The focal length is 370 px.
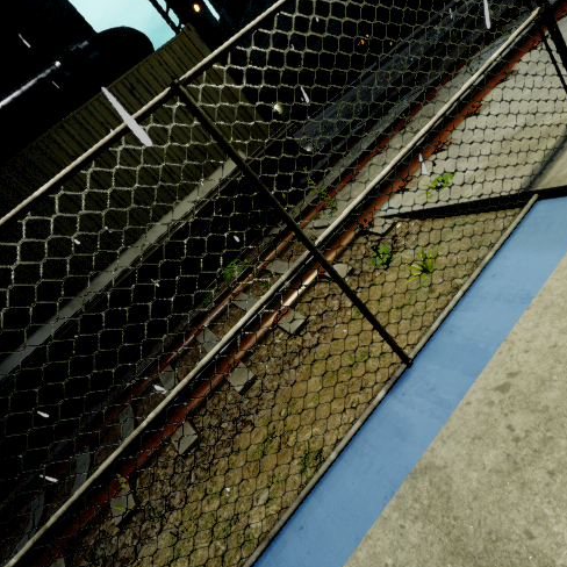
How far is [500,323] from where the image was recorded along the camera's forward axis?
216cm

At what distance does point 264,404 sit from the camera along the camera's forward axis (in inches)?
132

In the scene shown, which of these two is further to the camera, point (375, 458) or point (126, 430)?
point (126, 430)

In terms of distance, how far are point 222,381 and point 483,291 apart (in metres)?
2.83

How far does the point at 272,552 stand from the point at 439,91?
26.7ft

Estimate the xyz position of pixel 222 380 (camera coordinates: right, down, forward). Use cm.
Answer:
(-67, 109, 417)

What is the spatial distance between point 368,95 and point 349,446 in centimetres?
1956

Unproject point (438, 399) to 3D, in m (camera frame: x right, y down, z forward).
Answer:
(0.88, 0.65, 2.07)

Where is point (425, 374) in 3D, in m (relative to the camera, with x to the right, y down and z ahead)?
(0.89, 0.57, 2.26)

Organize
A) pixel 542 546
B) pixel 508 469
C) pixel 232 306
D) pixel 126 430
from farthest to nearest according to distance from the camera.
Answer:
pixel 232 306 > pixel 126 430 > pixel 508 469 > pixel 542 546

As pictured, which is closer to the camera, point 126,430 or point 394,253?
point 394,253

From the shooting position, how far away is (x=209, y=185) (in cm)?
789

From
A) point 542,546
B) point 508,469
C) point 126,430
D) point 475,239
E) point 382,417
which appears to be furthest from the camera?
point 126,430

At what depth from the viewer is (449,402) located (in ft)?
6.57

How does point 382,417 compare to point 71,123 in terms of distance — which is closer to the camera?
point 382,417

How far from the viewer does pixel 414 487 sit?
5.85ft

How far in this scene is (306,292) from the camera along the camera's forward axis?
438 cm

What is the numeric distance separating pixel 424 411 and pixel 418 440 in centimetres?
18

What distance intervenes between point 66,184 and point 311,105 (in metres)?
43.4

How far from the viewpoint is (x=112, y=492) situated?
3.61 meters

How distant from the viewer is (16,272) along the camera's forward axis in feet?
22.5

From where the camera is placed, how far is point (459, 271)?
2.87 metres

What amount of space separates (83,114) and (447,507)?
821 centimetres
